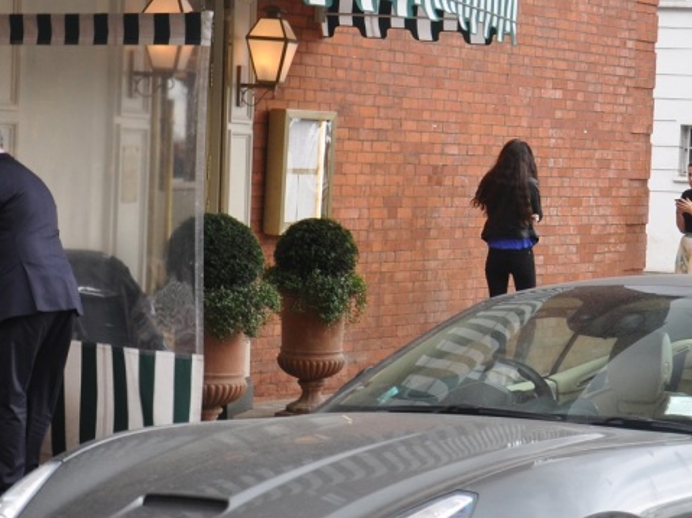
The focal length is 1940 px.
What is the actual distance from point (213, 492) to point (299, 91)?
8.31m

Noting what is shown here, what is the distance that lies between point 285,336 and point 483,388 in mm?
6664

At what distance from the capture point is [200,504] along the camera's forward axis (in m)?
5.00

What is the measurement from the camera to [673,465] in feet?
17.0

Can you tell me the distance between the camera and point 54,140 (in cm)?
1090

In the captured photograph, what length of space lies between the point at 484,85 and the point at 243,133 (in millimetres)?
2885

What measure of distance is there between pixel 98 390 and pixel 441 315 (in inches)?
213

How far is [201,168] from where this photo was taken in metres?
10.1

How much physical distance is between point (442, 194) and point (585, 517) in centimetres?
991

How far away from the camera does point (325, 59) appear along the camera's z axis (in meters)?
13.4

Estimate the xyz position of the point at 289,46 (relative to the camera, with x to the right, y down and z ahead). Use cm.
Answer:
(-36, -137, 1260)

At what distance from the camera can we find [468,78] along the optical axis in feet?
48.4

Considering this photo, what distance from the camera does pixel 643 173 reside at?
17053 millimetres

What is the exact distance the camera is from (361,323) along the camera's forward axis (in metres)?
13.9

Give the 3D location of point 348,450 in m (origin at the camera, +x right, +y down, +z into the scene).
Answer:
(0.01, 0.52, 5.27)

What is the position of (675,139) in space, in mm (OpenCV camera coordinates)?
(5429, -1982, 31765)

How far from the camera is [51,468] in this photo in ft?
18.4
